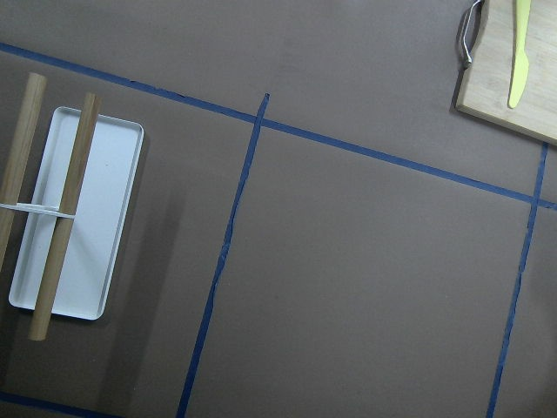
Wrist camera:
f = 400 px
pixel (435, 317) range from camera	54 cm.
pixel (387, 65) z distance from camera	55 cm.
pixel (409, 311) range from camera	53 cm.
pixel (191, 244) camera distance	50 cm.
